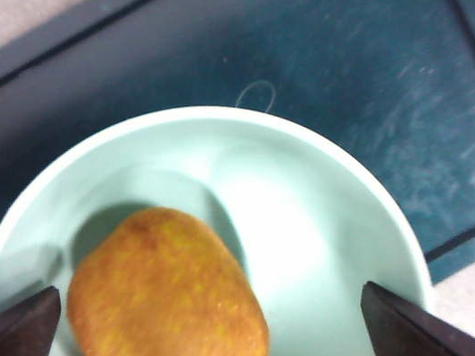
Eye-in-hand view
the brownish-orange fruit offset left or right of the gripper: left 1.3 centimetres
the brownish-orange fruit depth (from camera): 11.7 centimetres
